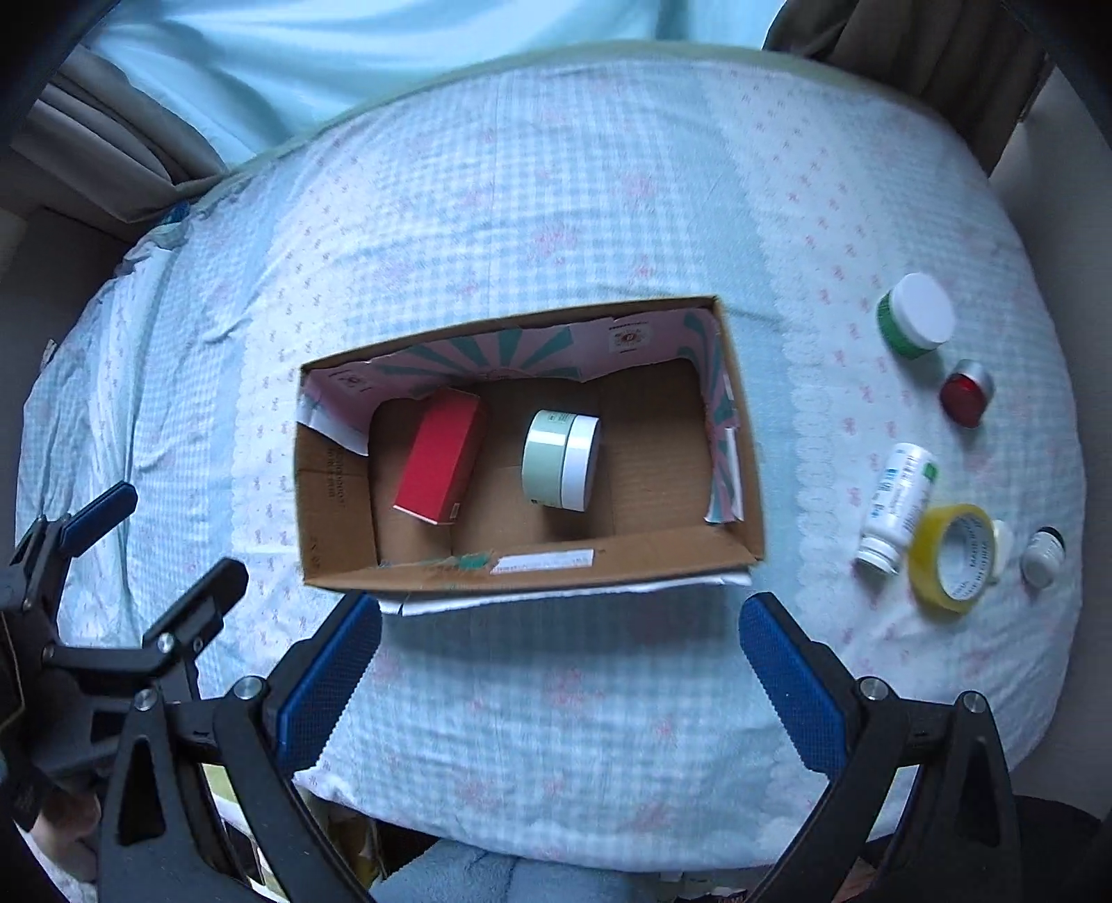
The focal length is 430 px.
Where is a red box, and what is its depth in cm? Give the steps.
Pixel: (453, 424)
Edges: (421, 520), (464, 392)
Apparent size = √((464 - 421)² + (520 - 392)²) = 135 px
Actual size ≈ 10.2 cm
Distance from the camera = focal length · actual size / apparent size = 430 · 10.2 / 135 = 32.5 cm
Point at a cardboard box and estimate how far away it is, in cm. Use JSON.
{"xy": [677, 443], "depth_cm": 31.8}
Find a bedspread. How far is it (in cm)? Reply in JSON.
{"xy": [611, 728], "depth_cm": 30.6}
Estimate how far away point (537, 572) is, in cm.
25.6
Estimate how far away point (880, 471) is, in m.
0.290
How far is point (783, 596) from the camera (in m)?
0.297
